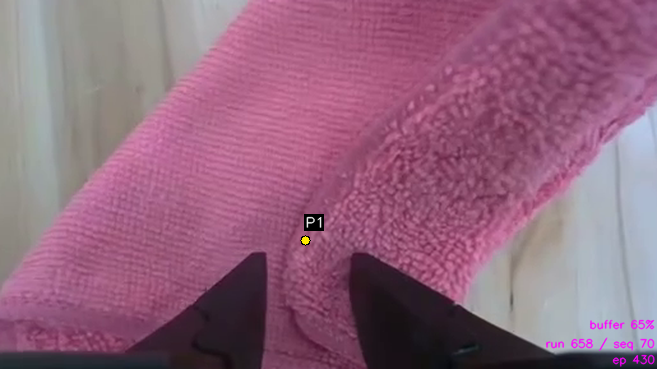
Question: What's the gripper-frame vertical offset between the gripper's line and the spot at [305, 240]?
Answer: 0.8 cm up

